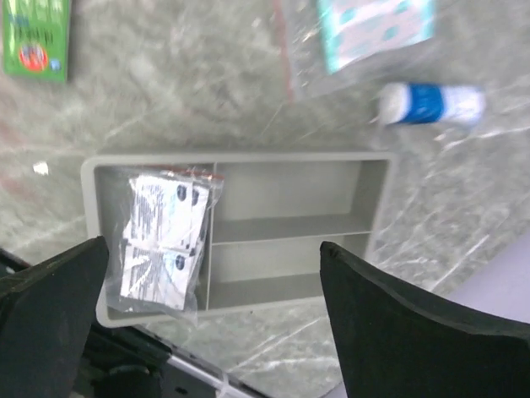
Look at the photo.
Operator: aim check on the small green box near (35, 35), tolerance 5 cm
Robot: No
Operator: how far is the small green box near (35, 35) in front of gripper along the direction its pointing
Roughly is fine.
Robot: Roughly 12 cm ahead of the tips.
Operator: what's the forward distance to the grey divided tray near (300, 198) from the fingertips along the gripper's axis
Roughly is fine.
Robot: 13 cm ahead.
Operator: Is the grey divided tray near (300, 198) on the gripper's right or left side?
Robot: Right, as far as I can tell.
